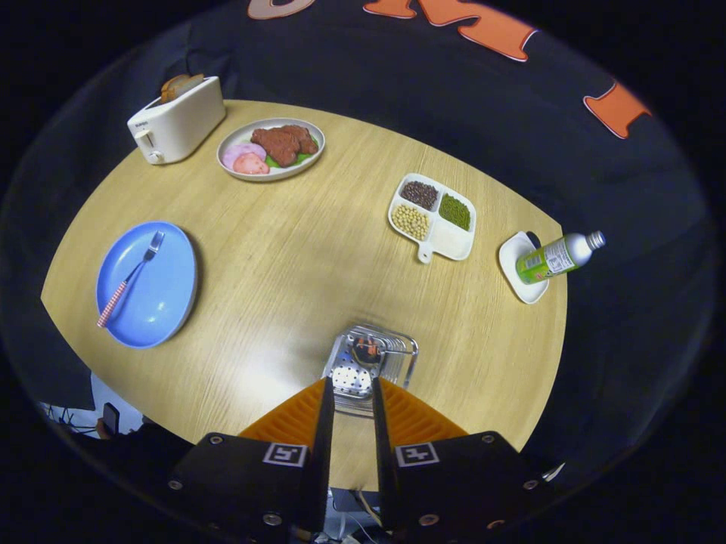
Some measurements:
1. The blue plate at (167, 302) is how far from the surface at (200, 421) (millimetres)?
I get 198 mm.
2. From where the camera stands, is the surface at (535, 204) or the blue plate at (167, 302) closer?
The blue plate at (167, 302) sits closer.
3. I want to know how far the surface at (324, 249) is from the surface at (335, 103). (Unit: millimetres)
I'd say 499 mm.
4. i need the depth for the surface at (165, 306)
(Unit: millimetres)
Around 262 mm.
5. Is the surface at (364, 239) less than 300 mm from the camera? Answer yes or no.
no
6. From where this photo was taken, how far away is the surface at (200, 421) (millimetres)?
Estimated at 220 mm.
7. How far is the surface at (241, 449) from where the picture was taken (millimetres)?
It's 57 mm away.
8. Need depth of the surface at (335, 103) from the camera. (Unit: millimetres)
Estimated at 502 mm.
